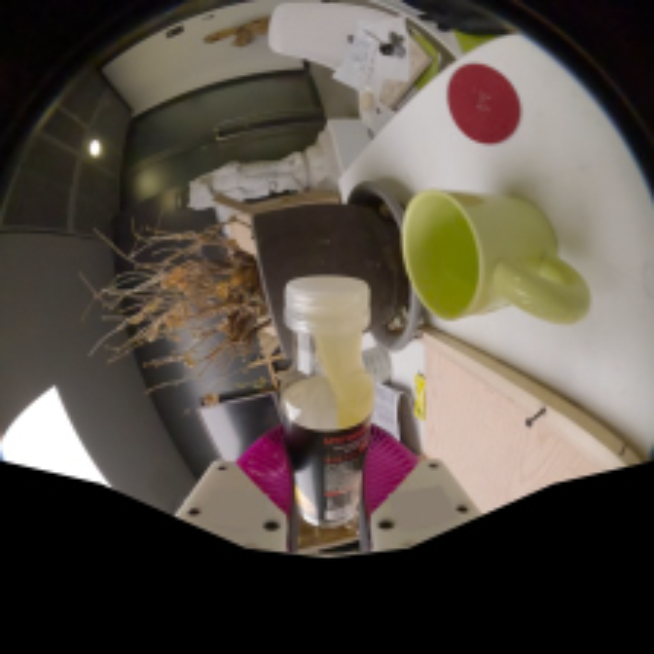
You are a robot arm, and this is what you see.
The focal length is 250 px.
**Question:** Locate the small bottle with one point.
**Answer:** (328, 395)

